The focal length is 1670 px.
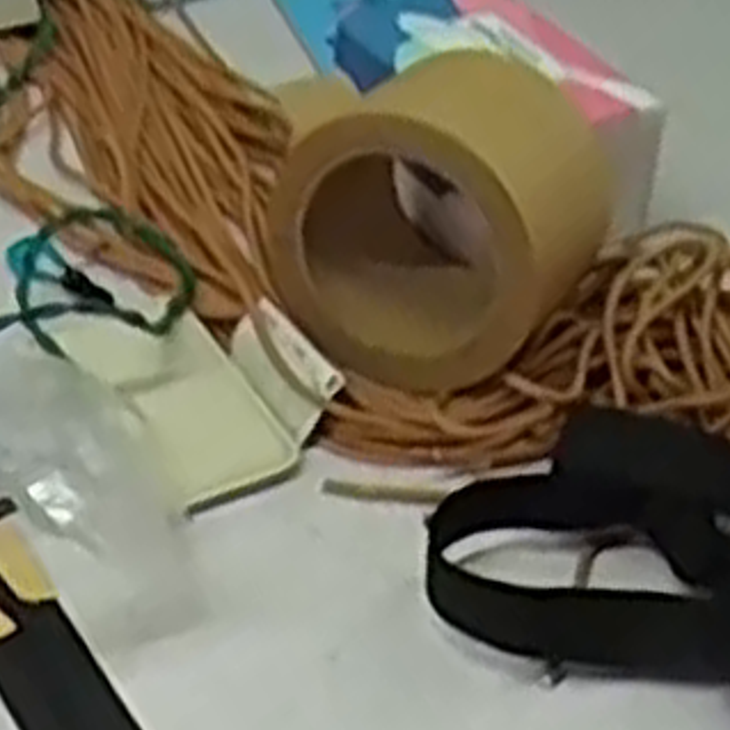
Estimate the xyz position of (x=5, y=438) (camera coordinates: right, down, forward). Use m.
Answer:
(-0.116, 0.023, 0.539)

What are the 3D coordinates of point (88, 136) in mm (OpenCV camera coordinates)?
(-121, -100, 725)

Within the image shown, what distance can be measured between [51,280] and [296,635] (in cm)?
19.0

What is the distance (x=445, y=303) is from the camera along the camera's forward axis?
0.631 metres

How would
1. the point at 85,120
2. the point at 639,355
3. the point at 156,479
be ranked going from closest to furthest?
the point at 156,479 < the point at 639,355 < the point at 85,120

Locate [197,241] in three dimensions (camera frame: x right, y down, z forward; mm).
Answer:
(-66, -49, 661)

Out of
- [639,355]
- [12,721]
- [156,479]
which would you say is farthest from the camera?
[639,355]

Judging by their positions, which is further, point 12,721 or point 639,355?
point 639,355

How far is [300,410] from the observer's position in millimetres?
585

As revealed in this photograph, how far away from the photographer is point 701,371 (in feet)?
2.006

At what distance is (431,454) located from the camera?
0.580m

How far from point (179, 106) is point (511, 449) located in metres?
0.249

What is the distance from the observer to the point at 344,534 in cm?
56.0

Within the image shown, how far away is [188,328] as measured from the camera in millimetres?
621

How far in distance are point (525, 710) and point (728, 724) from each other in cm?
6.1

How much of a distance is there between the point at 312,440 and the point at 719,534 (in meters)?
0.143

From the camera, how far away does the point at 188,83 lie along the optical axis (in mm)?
761

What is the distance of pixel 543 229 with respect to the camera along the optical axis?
56.0 cm

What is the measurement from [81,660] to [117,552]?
36 millimetres

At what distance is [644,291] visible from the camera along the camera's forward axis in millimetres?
634

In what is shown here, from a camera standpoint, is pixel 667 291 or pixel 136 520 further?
pixel 667 291

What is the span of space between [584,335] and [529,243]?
0.222 ft

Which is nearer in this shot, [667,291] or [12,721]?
[12,721]
